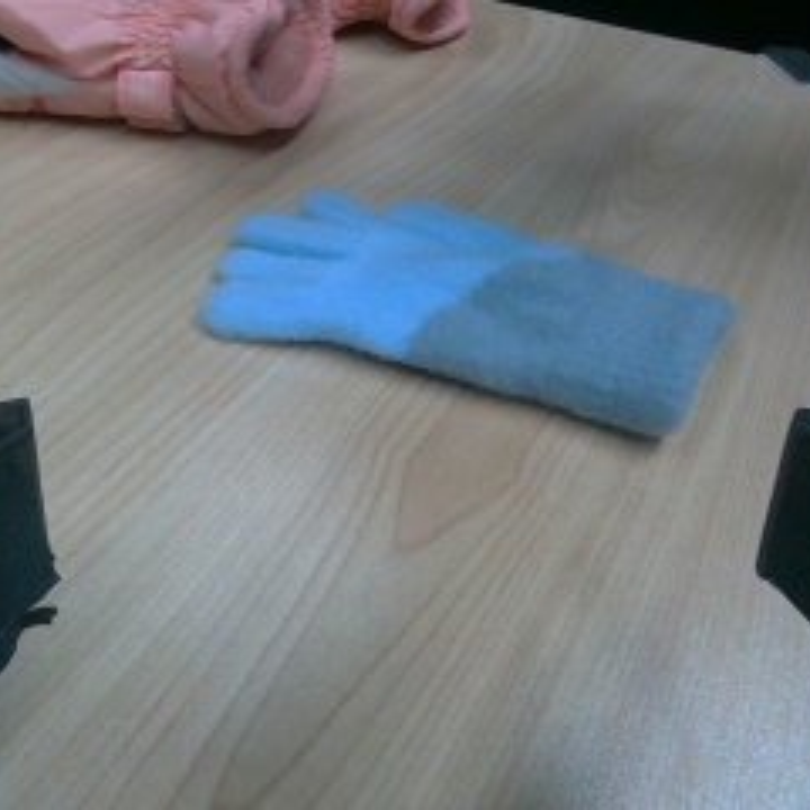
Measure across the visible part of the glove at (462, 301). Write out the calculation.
True size ≈ 12.8 cm
Edges: (233, 249), (710, 358)
Size in pixels = √((710 − 233)² + (358 − 249)²) = 489 px
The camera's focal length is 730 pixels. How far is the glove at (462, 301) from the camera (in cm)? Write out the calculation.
Depth = focal length × true size ÷ size in pixels = 730 × 12.8 ÷ 489 = 19.1 cm
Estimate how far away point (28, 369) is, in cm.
18.1
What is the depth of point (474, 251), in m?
0.21
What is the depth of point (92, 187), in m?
0.25
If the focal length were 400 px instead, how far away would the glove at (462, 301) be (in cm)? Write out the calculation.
Depth = focal length × true size ÷ size in pixels = 400 × 12.8 ÷ 489 = 10.5 cm
